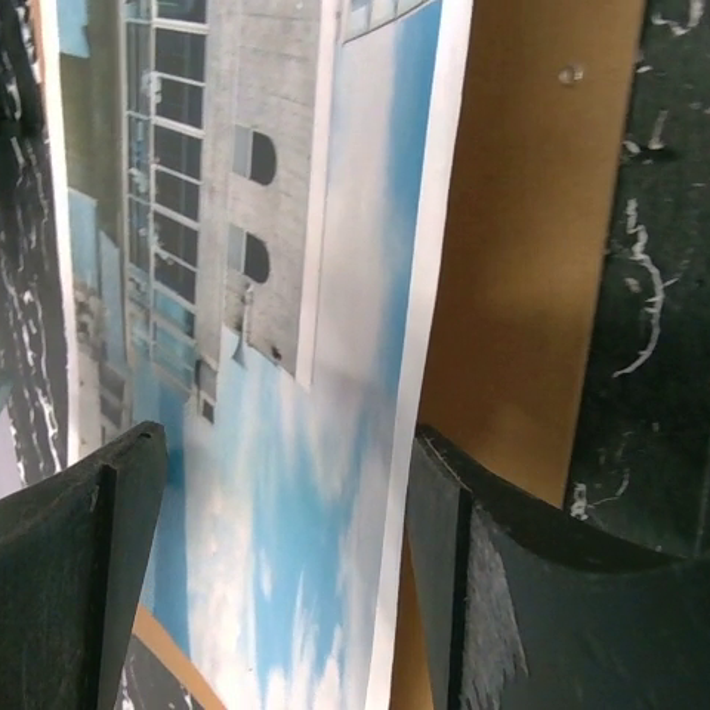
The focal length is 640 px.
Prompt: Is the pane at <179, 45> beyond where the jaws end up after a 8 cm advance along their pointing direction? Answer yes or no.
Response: Yes.

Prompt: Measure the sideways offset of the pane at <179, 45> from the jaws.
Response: Left: 4.0 cm.

